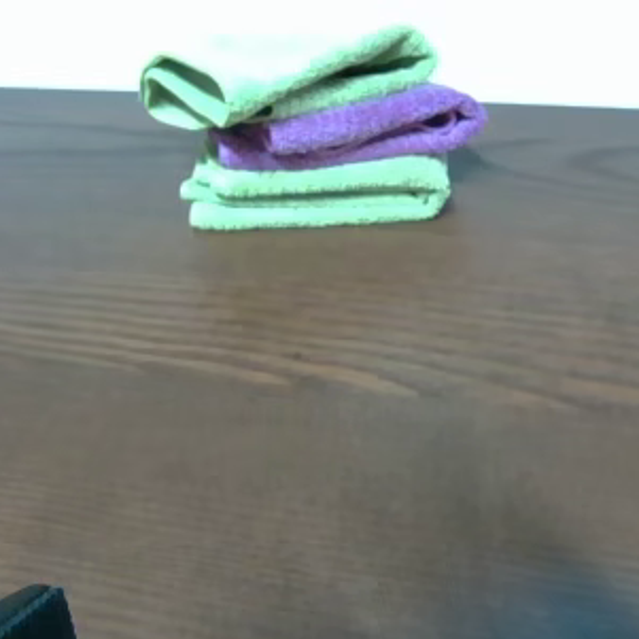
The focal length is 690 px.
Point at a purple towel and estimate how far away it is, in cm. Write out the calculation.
Position in the image: (423, 119)
Opposite edges: (216, 144), (484, 113)
Span in pixels = sqrt((484 - 216)^2 + (144 - 113)^2) = 270 px
True span ≈ 16.3 cm
Distance from the camera = focal length * true span / span in pixels = 690 * 16.3 / 270 = 41.7 cm
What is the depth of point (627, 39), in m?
0.55
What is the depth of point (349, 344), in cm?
35.2
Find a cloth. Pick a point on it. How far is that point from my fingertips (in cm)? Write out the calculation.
Where the fingertips would meet: at (376, 627), depth ≈ 9.5 cm
Cloth: at (230, 81), depth ≈ 35.1 cm
Forward = object depth - fingertip depth = 35.1 - 9.5 = 25.6 cm
Right of the fingertips ≈ -7.7 cm
Down from the fingertips ≈ -18.8 cm
Straight-line distance = sqrt(forward^2 + right^2 + down^2) = sqrt(25.6^2 + (-7.7)^2 + (-18.8)^2) = 32.7 cm
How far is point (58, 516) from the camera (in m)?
0.28
